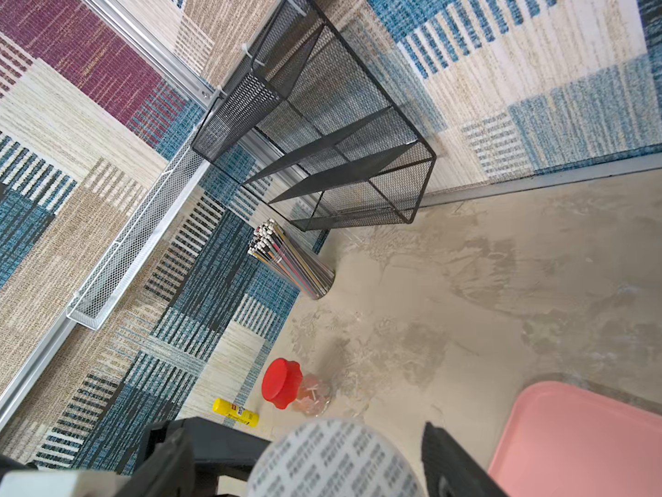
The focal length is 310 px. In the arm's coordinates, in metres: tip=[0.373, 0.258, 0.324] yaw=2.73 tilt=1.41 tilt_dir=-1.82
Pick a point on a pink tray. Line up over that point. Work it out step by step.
Pink tray: pixel (613, 475)
Where the gripper would land: (311, 450)
Offset right in the image ≈ 0.051 m
Offset up in the image ≈ 0.059 m, ignoring height (the point only appears below the landing spot because of the viewpoint)
Image right, in the arm's axes = (cos(yaw), sin(yaw)) = (cos(2.73), sin(2.73)) = (-0.916, 0.400)
Image up, in the arm's axes = (-sin(yaw), cos(yaw)) = (-0.400, -0.916)
Move = offset right × image right + offset up × image up = 0.051 × (-0.916, 0.400) + 0.059 × (-0.400, -0.916) = (-0.070, -0.034) m
New position = tip + move = (0.373, 0.258) + (-0.070, -0.034) = (0.303, 0.224) m
Distance to move = √((-0.070)² + (-0.034)²) = 0.078 m
Lined up already (within 0.02 m)? 0.078 ≥ 0.02, so no
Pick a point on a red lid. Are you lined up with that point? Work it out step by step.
Red lid: pixel (282, 378)
Where the gripper would land: (311, 450)
Offset right in the image ≈ -0.259 m
Offset up in the image ≈ 0.234 m
Image right, in the arm's axes = (cos(yaw), sin(yaw)) = (cos(2.73), sin(2.73)) = (-0.916, 0.400)
Image up, in the arm's axes = (-sin(yaw), cos(yaw)) = (-0.400, -0.916)
Move = offset right × image right + offset up × image up = -0.259 × (-0.916, 0.400) + 0.234 × (-0.400, -0.916) = (0.144, -0.318) m
New position = tip + move = (0.373, 0.258) + (0.144, -0.318) = (0.517, -0.060) m
Distance to move = √(0.144² + (-0.318)²) = 0.349 m
Lined up (within 0.02 m)? 0.349 ≥ 0.02, so no
